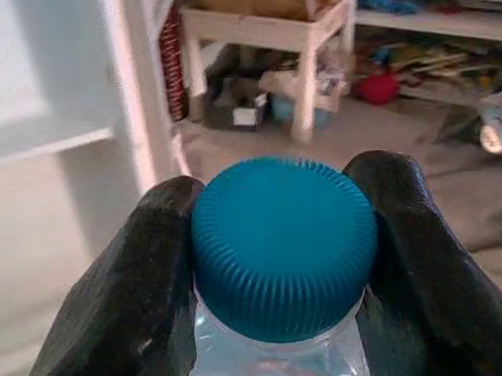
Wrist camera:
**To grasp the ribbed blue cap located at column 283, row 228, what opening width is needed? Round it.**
Approx. 3 centimeters

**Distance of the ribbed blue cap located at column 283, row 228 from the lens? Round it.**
Approx. 7 centimeters

